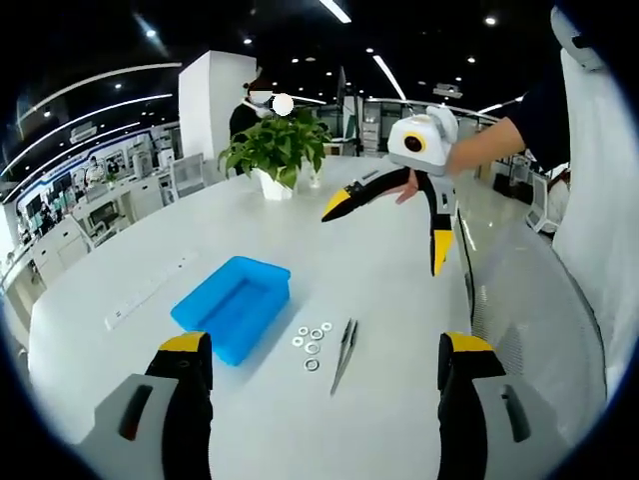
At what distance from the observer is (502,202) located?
125.58 inches

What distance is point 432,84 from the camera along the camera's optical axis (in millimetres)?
3683

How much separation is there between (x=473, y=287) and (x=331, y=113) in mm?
5943

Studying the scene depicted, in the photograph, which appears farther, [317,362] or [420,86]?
[420,86]

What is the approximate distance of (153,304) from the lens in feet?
0.99

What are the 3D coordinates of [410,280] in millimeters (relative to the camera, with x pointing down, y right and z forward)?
(73, 163, 365)

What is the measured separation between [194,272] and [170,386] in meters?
0.41

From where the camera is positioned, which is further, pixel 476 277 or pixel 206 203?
pixel 206 203

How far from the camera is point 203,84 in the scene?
208.0 centimetres

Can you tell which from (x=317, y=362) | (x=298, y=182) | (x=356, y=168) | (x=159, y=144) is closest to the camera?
(x=317, y=362)

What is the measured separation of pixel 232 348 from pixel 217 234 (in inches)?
16.34

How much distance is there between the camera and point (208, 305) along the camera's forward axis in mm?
299

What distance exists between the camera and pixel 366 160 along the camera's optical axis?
5.075ft

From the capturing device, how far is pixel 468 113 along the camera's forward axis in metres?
3.96

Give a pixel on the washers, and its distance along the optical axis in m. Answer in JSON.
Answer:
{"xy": [312, 346], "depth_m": 0.260}

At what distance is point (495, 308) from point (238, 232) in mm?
619

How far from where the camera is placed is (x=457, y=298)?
0.31 m

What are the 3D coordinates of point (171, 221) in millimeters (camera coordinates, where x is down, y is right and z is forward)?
(-76, -587, 657)
